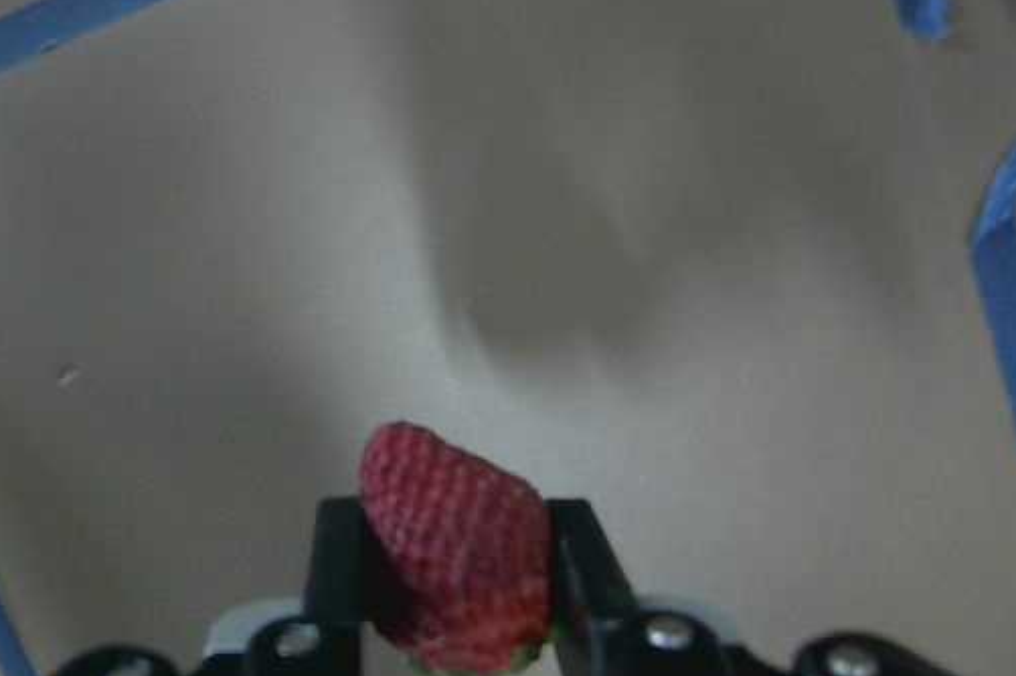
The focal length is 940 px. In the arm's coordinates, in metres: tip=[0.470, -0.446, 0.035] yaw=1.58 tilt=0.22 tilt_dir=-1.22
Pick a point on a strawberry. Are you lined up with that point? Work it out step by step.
Strawberry: pixel (458, 525)
Spot straight below the gripper: (455, 558)
Offset right in the image ≈ 0.003 m
Offset up in the image ≈ 0.016 m
Image right, in the arm's axes = (cos(yaw), sin(yaw)) = (cos(1.58), sin(1.58)) = (-0.009, 1.000)
Image up, in the arm's axes = (-sin(yaw), cos(yaw)) = (-1.000, -0.009)
Move = offset right × image right + offset up × image up = 0.003 × (-0.009, 1.000) + 0.016 × (-1.000, -0.009) = (-0.016, 0.003) m
Goal = tip + move = (0.470, -0.446) + (-0.016, 0.003) = (0.454, -0.443) m
Length of the move = √((-0.016)² + 0.003²) = 0.016 m
Lined up (within 0.02 m)? 0.016 < 0.02, so yes
